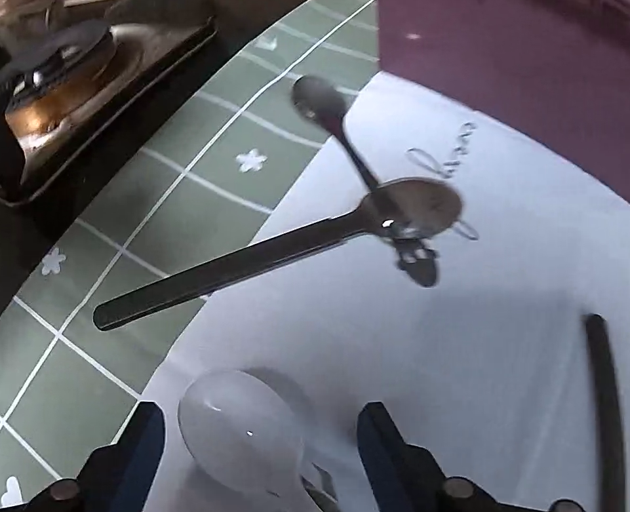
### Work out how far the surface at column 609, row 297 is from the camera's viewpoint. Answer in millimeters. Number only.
147

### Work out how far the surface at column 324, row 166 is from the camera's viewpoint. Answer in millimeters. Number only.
191

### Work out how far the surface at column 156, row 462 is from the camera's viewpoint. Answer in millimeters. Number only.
93

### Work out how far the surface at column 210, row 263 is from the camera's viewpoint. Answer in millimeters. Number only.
162

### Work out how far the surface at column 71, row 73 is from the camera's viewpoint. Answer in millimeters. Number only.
214

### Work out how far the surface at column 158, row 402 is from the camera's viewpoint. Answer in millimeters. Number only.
130

